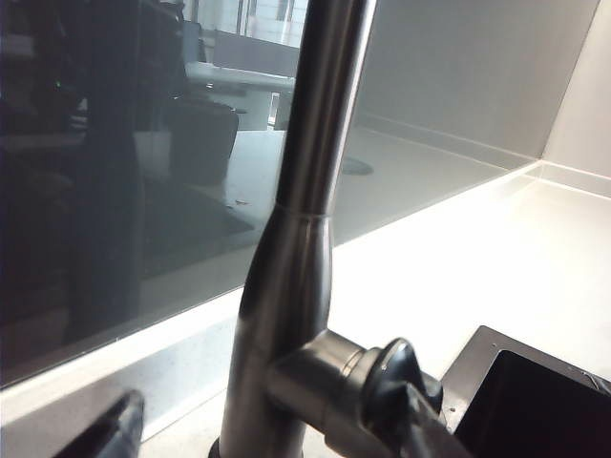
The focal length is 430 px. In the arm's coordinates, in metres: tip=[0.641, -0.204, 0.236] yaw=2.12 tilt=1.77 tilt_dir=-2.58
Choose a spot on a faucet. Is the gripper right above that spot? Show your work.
Faucet: at (298, 374)
Going straight down, the gripper lands: below the image
Offset right in the image ≈ 0.007 m
Offset up in the image ≈ 0.071 m
Image right, in the arm's axes = (cos(yaw), sin(yaw)) = (cos(2.12), sin(2.12)) = (-0.522, 0.853)
Image up, in the arm's axes = (-sin(yaw), cos(yaw)) = (-0.853, -0.522)
Move = offset right * image right + offset up * image up = 0.007 * (-0.522, 0.853) + 0.071 * (-0.853, -0.522) = (-0.064, -0.031) m
New position = tip + move = (0.641, -0.204) + (-0.064, -0.031) = (0.577, -0.235) m
Distance to move = sqrt((-0.064)^2 + (-0.031)^2) = 0.071 m
Lined up (within 0.02 m)? 0.071 >= 0.02, so no
